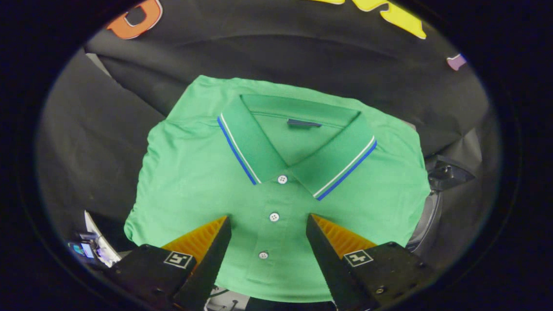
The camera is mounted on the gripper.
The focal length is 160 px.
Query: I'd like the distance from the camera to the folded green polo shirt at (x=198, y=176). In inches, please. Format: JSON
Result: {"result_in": 5.9}
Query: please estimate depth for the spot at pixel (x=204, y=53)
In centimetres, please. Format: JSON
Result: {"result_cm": 40.3}
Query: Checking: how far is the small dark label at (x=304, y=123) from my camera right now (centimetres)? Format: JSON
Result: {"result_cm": 15.5}
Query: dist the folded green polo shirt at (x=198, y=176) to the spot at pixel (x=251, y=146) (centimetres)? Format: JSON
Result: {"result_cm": 6.9}
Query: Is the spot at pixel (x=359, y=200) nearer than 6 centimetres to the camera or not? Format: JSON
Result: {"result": false}
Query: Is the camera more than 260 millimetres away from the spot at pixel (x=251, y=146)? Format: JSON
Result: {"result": false}
